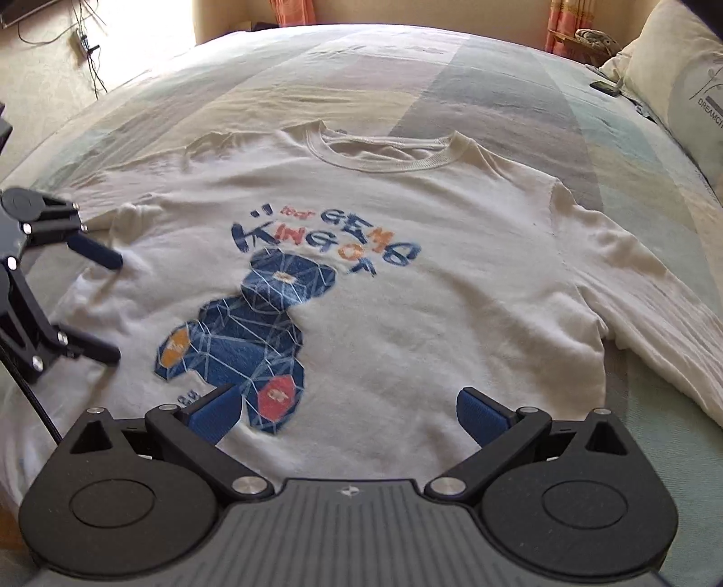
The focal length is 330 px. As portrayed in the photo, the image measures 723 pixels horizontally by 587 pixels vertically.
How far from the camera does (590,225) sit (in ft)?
0.76

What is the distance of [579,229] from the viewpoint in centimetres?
23.2

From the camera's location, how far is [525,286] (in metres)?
0.20

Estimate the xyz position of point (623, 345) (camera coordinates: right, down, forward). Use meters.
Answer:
(0.179, 0.023, 0.165)

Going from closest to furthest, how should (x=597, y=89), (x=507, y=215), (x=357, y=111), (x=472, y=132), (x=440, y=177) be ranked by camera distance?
(x=507, y=215) → (x=440, y=177) → (x=472, y=132) → (x=357, y=111) → (x=597, y=89)

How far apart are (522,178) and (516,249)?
0.10 meters

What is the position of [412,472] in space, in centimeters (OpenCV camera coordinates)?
(3.1, 7.9, 14.9)

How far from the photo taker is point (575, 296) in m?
0.18

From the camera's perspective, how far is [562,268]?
20.2 cm

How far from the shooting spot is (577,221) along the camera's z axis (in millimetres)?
238

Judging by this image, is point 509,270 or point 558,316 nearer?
point 558,316

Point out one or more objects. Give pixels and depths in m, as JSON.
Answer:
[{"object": "shirt", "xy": [384, 289], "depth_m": 0.209}, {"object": "bed", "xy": [519, 90], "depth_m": 0.429}, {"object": "printed bear", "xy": [253, 325], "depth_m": 0.202}]

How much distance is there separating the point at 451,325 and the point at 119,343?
0.737 feet

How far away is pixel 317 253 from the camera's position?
0.761 ft

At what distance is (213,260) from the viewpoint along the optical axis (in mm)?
238

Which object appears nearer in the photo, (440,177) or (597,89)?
(440,177)

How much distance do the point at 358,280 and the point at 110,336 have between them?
18.7 cm

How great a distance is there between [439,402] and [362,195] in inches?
6.97
